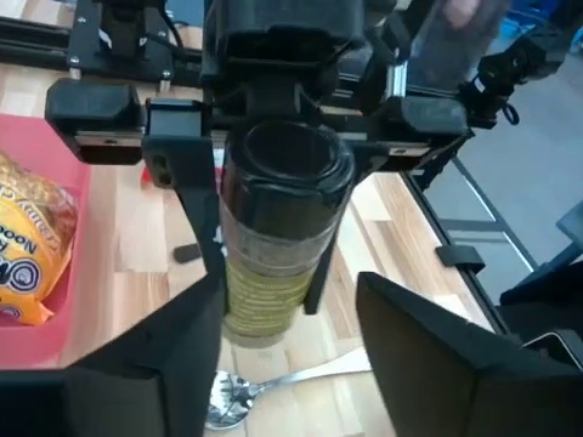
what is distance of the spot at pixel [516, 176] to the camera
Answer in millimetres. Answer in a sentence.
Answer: The distance from the camera to the spot at pixel [516, 176] is 2586 mm.
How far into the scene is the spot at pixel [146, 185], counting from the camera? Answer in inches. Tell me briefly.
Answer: The depth of the spot at pixel [146, 185] is 15.1 in.
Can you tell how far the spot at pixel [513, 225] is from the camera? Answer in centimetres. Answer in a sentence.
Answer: The spot at pixel [513, 225] lies at roughly 219.8 cm from the camera.
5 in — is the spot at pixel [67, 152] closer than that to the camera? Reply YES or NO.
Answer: NO
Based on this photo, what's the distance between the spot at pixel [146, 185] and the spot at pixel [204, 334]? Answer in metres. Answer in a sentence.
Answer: The segment joining the spot at pixel [146, 185] and the spot at pixel [204, 334] has a length of 0.334 m.
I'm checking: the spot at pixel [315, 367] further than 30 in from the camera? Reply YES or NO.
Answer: NO
